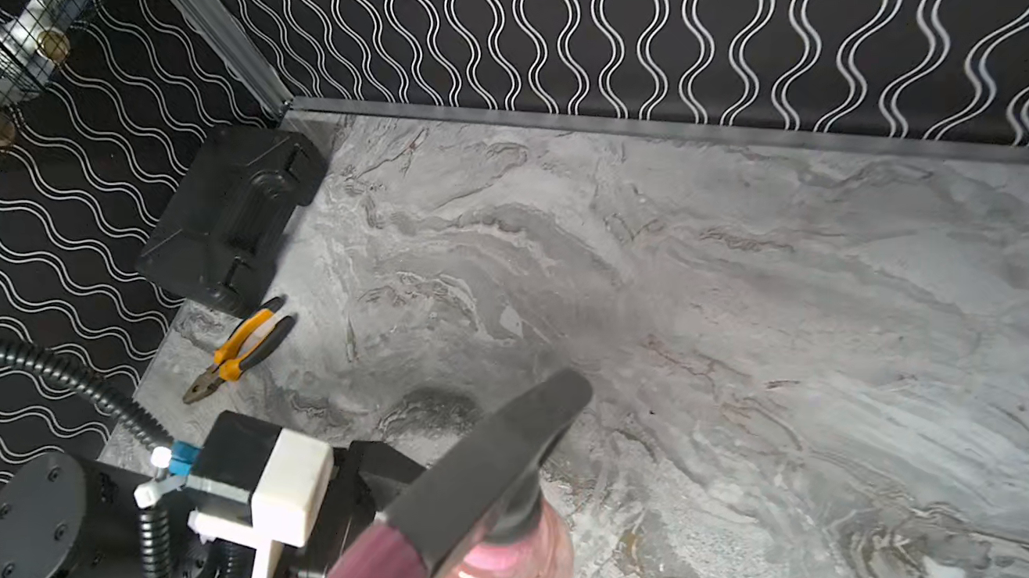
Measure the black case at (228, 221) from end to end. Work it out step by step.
True size ~ 23.1 cm
Endpoints: (192, 298), (272, 130)
Size in the image = sqrt((272 - 192)**2 + (298 - 130)**2) = 186 px
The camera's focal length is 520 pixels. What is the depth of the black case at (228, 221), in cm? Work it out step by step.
Distance = focal length * true size / size in the image = 520 * 23.1 / 186 = 64.6 cm
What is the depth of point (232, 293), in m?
0.632
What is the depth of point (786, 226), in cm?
46.4
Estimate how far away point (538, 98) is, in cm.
62.5
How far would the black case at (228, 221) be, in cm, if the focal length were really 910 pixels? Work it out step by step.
Distance = focal length * true size / size in the image = 910 * 23.1 / 186 = 113.0 cm
